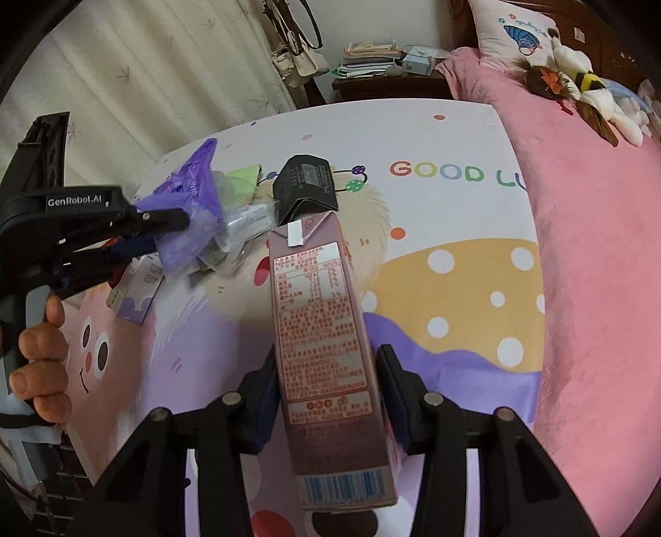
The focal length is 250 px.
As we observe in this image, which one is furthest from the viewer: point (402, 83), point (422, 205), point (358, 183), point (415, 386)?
point (402, 83)

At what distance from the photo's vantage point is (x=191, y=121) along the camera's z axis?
46.9 centimetres

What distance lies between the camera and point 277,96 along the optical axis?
73.9 centimetres

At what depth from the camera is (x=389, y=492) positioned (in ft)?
0.20

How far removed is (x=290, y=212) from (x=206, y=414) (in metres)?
0.15

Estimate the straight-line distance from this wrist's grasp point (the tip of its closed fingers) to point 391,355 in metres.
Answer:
0.04

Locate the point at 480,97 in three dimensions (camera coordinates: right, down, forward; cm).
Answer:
(40.7, -51.0, 45.9)

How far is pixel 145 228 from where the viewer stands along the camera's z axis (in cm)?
11.7

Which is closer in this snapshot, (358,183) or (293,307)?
(293,307)

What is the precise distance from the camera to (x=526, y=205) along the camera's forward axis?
0.15 metres

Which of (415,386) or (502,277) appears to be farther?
(502,277)

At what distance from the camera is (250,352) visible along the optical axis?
0.16m

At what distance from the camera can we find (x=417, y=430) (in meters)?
0.06

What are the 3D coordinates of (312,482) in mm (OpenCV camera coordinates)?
(-6, 68, 67)

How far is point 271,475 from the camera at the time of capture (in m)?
0.12

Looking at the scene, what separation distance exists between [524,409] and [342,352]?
11.3 centimetres

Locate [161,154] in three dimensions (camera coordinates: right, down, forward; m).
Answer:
(-0.414, -0.315, 0.454)

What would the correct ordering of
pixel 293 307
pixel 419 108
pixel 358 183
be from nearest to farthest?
pixel 293 307, pixel 358 183, pixel 419 108

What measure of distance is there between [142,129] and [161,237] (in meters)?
0.52

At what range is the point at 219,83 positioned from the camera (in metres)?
0.48

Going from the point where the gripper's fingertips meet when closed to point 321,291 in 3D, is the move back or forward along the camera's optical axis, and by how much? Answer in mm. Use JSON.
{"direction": "back", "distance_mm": 29}

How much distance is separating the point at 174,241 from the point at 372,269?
0.432 ft

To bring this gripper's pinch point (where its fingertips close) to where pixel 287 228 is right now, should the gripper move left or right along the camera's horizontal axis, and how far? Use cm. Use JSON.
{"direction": "left", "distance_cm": 2.2}

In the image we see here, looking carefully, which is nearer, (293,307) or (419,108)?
(293,307)

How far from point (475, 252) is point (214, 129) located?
0.71 m

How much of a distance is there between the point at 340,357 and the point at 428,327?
7.2cm

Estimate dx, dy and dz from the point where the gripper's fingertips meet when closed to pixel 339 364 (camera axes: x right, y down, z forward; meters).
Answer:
(0.002, -0.008, -0.043)
